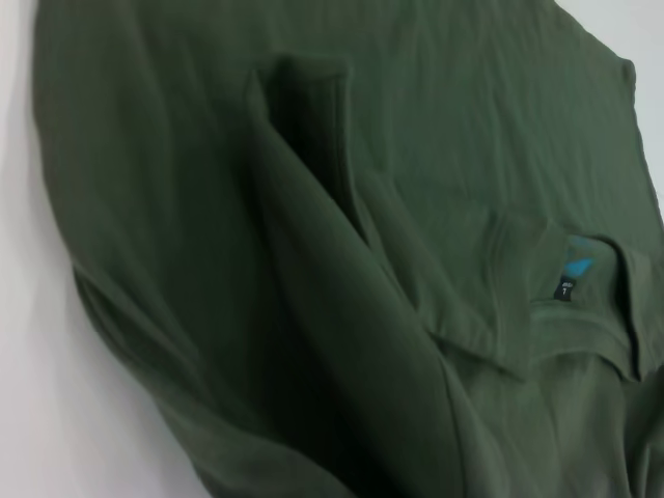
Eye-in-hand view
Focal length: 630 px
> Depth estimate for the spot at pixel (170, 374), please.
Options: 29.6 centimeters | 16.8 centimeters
16.8 centimeters
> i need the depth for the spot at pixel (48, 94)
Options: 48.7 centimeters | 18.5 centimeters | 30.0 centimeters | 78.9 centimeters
18.5 centimeters
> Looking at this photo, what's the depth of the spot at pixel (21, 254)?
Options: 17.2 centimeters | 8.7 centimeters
17.2 centimeters
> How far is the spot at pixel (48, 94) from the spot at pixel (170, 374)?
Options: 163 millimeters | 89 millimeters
89 millimeters
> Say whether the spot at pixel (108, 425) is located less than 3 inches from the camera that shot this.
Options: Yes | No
No
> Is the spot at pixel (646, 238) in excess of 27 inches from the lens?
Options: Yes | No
No
